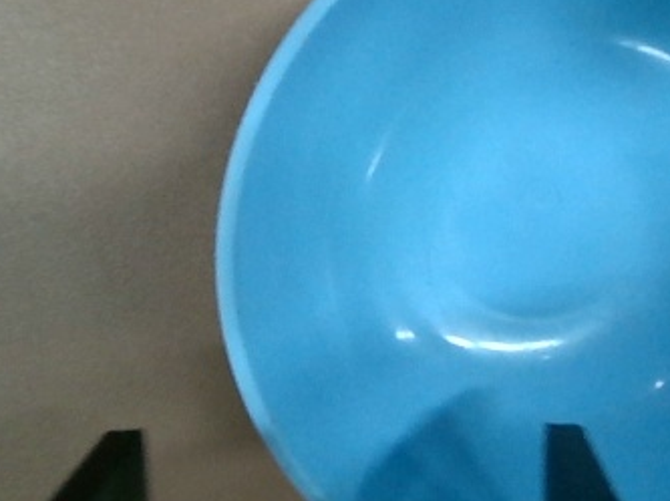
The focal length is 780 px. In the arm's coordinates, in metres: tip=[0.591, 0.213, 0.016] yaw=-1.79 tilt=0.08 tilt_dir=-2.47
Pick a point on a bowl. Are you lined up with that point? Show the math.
Bowl: pixel (606, 157)
Going straight down, the gripper lands at: (347, 452)
Error right in the picture: about 0.059 m
Error up in the picture: about 0.059 m
Picture right, in the arm's axes = (cos(yaw), sin(yaw)) = (cos(-1.79), sin(-1.79)) = (-0.217, -0.976)
Picture up, in the arm's axes = (-sin(yaw), cos(yaw)) = (0.976, -0.217)
Move = error right * picture right + error up * picture up = 0.059 * (-0.217, -0.976) + 0.059 * (0.976, -0.217) = (0.045, -0.070) m
New position = tip + move = (0.591, 0.213) + (0.045, -0.070) = (0.636, 0.143) m
Distance to move = sqrt(0.045^2 + (-0.070)^2) = 0.083 m
Lined up (within 0.02 m)? 0.083 >= 0.02, so no
